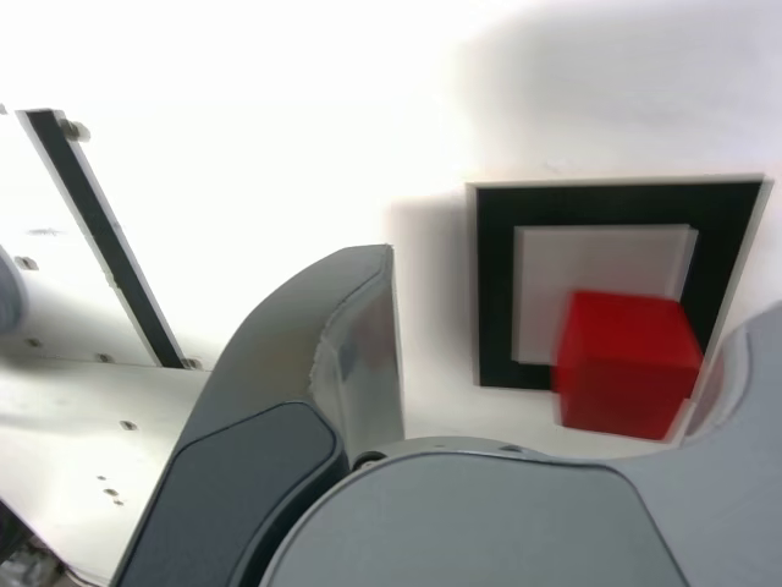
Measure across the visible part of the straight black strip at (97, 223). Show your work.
Real size ≈ 14.9 cm
Edges: (38, 110), (173, 367)
Size in pixels = √((173 − 38)² + (367 − 110)²) = 290 px
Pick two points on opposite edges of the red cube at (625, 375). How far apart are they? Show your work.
Real size ≈ 5.4 cm
Edges: (618, 433), (637, 296)
Size in pixels = √((637 − 618)² + (433 − 296)²) = 138 px
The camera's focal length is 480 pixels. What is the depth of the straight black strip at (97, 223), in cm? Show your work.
Depth = focal length × real size ÷ size in pixels = 480 × 14.9 ÷ 290 = 24.7 cm
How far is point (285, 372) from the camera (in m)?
0.082
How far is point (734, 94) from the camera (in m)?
0.145
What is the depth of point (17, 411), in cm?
36.1
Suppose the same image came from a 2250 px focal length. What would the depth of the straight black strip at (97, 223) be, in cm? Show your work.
Depth = focal length × real size ÷ size in pixels = 2250 × 14.9 ÷ 290 = 115.6 cm
